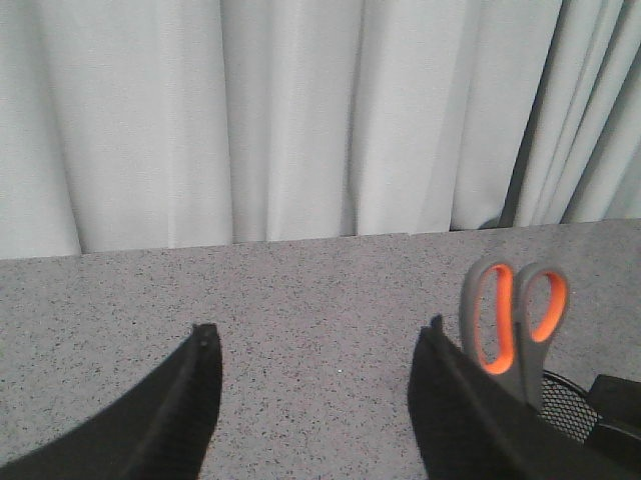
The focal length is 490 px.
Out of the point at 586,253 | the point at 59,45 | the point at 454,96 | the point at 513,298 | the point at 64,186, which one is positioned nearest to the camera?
the point at 513,298

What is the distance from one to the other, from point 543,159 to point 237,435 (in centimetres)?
50.7

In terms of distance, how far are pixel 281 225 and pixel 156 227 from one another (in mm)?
138

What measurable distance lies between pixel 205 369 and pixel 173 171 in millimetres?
418

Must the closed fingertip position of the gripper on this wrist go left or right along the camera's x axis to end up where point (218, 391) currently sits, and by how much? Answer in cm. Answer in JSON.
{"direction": "left", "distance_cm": 2.1}

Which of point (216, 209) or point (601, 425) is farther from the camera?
point (216, 209)

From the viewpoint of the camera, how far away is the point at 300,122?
0.50 m

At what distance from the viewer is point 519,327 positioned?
0.22 m

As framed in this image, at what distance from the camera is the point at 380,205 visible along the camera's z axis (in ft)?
1.96

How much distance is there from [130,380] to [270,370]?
0.11m

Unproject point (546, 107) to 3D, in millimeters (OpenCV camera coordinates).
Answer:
(277, -139, 613)

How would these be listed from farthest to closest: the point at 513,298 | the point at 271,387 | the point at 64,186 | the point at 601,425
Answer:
the point at 64,186, the point at 271,387, the point at 601,425, the point at 513,298

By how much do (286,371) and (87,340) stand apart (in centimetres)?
17.1

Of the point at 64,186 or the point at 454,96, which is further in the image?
the point at 454,96

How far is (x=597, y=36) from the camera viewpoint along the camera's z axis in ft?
1.86

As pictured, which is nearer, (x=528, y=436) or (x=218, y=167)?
(x=528, y=436)

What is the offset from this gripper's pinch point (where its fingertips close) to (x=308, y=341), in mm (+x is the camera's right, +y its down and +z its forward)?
(-11, 78, 335)

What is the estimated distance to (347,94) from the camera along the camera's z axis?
20.44 inches

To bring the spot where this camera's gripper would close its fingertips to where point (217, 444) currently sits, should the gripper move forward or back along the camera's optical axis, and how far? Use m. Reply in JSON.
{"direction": "forward", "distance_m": 0.242}

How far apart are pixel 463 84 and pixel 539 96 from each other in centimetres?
14.9

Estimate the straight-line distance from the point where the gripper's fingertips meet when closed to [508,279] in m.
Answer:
0.15

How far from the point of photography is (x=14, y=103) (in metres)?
0.42

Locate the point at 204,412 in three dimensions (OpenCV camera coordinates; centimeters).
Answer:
(-2.2, 3.7, 9.5)

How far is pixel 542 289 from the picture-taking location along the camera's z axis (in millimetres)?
565

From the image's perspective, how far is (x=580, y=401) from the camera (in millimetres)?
313

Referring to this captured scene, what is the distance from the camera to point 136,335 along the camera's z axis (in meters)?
0.43

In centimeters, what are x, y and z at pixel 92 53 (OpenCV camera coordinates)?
(-20.5, -15.0, 44.8)
